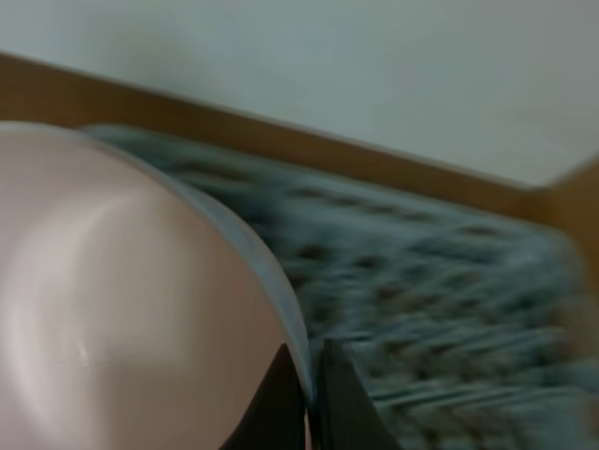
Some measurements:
[request] How much distance separates the camera from the point at (x=307, y=261)?
[reply] Roughly 42.2 centimeters
[request] Can you estimate how far the point at (x=277, y=14) is from the point at (x=489, y=249)?
[reply] Roughly 32.7 centimeters
[request] What depth does the camera see the point at (x=417, y=367) at?
[reply] Roughly 43.3 centimeters
[request] How far away from the viewer does the point at (x=61, y=67) sit?
[reply] Roughly 40.7 centimeters
[request] In this picture, how far from the camera is the point at (x=277, y=14)?
[reply] Roughly 37.6 centimeters
[request] What depth would a depth sensor at the camera report for the point at (x=446, y=390)?
[reply] Roughly 43.5 centimeters
[request] Depth to the point at (x=405, y=49), please.
[reply] Roughly 42.7 centimeters
[request] At what distance from the camera does the point at (x=489, y=249) appear?
[reply] Roughly 48.3 centimeters
